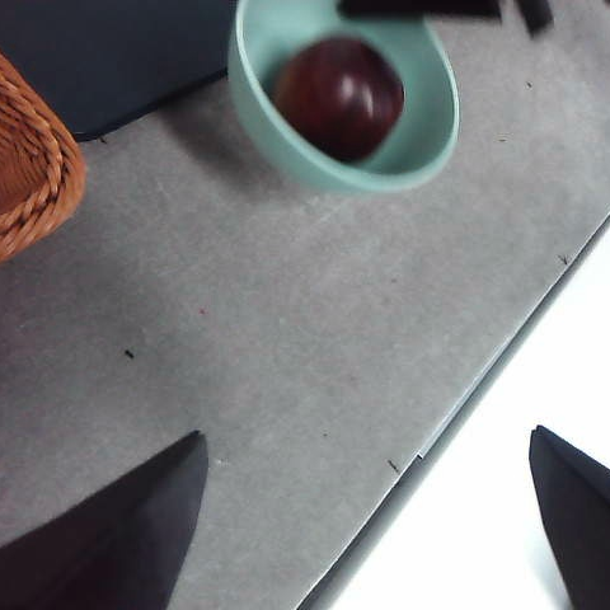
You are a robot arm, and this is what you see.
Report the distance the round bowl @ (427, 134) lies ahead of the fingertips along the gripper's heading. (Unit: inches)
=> 9.6 in
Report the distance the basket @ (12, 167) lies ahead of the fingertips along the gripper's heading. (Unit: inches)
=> 6.4 in
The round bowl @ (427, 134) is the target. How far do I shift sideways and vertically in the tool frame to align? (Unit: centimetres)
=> 3.2 cm to the right, then 4.7 cm up
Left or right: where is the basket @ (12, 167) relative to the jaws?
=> left
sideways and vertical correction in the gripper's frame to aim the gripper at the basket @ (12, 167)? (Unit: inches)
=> 6.4 in to the left, then 1.5 in up
